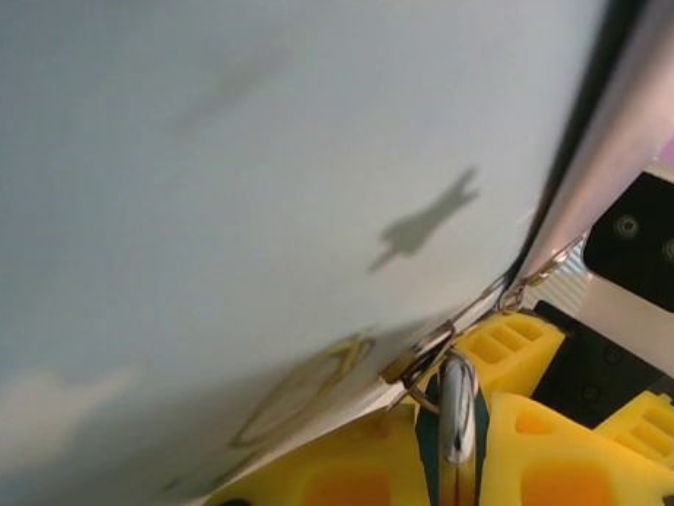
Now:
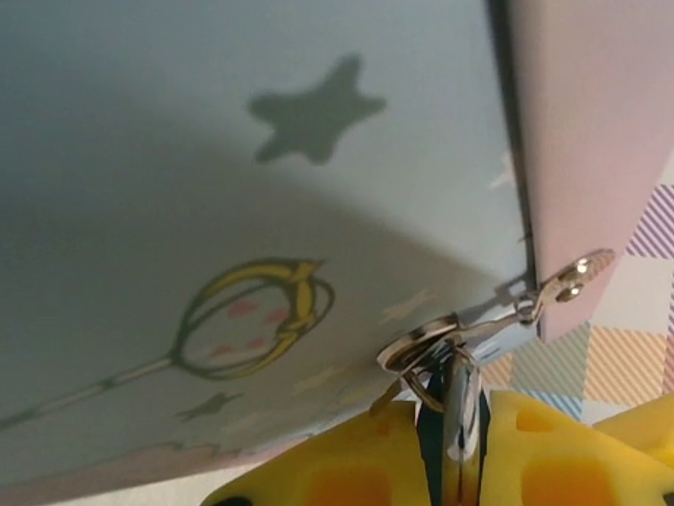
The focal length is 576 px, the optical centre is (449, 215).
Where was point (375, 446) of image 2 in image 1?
on the gripper
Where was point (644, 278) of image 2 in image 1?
hidden
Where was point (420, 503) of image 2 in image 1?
on the gripper
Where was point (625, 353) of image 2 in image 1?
hidden
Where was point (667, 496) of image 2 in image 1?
on the gripper
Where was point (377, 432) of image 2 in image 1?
on the gripper
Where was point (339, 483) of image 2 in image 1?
on the gripper
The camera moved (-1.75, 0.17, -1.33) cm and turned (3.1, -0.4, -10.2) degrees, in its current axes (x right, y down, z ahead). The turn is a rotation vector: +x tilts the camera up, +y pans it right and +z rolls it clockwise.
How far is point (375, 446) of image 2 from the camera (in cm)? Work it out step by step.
Match in image 1: it moves with the camera, so can't triangulate
Estimated depth ≈ 7.3 cm
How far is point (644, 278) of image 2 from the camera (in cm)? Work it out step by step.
Match in image 1: hidden, so can't triangulate
Estimated depth ≈ 67.6 cm
